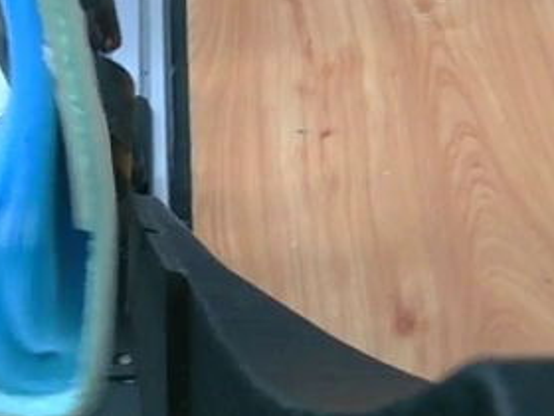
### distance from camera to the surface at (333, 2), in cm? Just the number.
61.8

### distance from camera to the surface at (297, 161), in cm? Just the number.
55.9

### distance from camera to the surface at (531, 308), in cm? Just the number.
49.9

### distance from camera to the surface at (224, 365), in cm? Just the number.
8.0

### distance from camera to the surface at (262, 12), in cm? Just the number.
62.3

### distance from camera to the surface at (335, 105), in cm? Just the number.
57.5

